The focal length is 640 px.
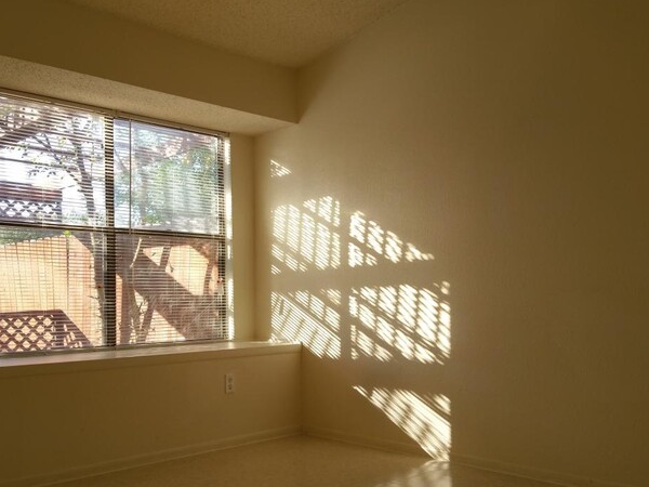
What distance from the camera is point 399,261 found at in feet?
13.4

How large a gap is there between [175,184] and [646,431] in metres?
3.43

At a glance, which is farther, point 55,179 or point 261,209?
point 261,209

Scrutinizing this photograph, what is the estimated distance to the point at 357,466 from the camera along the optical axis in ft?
12.2

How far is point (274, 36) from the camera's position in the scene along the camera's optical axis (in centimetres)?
445

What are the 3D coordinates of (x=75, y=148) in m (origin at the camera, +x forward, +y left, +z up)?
(4.23, 1.67, 0.63)

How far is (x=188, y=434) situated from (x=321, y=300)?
1.32m

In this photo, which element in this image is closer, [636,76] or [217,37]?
[636,76]

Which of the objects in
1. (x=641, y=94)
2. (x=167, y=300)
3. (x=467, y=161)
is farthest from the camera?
(x=167, y=300)

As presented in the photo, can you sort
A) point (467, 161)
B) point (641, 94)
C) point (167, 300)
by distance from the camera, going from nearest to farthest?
point (641, 94), point (467, 161), point (167, 300)

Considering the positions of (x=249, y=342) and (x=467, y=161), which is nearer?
(x=467, y=161)

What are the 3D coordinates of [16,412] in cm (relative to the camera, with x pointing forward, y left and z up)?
(331, 164, -90)

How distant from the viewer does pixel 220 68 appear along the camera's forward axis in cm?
452

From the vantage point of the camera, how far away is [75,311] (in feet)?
13.6

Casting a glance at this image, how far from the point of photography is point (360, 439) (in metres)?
4.28

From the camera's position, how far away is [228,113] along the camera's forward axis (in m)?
4.64

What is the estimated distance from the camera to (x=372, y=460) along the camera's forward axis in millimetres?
3850

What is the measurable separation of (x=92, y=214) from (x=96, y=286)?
1.59ft

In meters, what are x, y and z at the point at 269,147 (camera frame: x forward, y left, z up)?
(5.16, 0.44, 0.77)

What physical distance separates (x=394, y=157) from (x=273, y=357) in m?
1.65

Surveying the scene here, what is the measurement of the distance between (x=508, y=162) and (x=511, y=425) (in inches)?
56.8

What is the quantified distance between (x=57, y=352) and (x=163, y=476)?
3.72 ft

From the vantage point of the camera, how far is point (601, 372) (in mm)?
3153
